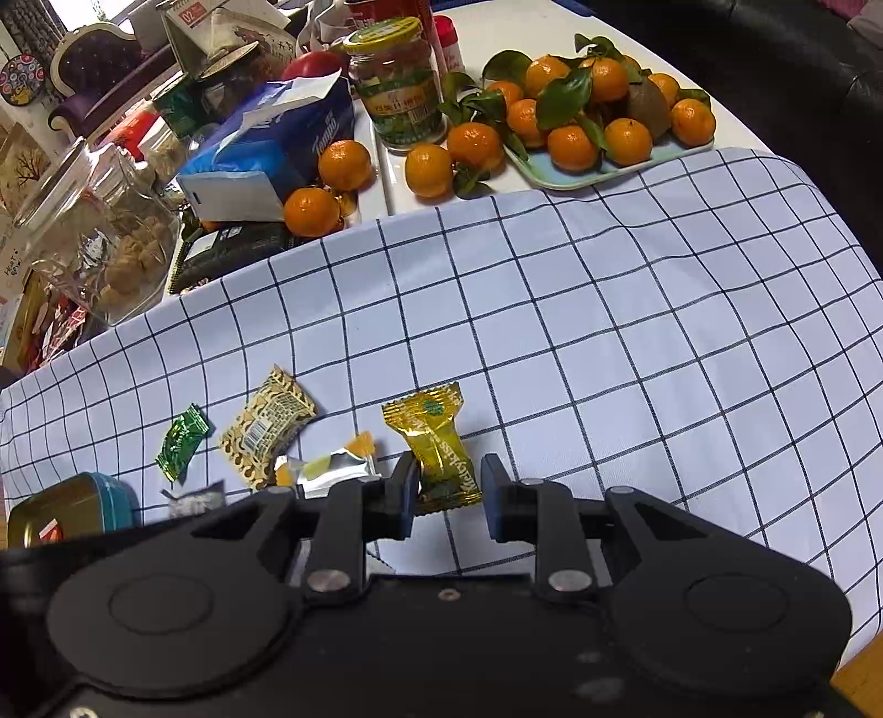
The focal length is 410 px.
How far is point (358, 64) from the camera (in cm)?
25.7
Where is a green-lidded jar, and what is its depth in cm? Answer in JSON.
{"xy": [400, 83], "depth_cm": 26.8}
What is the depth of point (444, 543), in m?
0.20
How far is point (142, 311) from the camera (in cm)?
32.7
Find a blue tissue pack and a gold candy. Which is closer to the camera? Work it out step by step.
Blue tissue pack: at (270, 149), depth ~ 25.8 cm
Gold candy: at (439, 447), depth ~ 14.6 cm
Compare the depths: 14.6 < 25.8
Closer to the camera: gold candy
